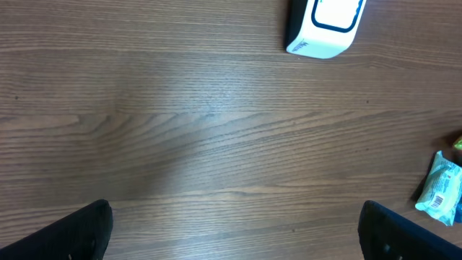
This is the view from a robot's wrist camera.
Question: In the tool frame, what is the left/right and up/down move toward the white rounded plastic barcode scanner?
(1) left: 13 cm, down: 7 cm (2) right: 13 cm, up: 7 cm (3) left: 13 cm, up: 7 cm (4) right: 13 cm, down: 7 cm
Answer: (2)

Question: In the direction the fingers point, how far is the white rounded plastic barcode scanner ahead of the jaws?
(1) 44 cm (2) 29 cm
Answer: (2)

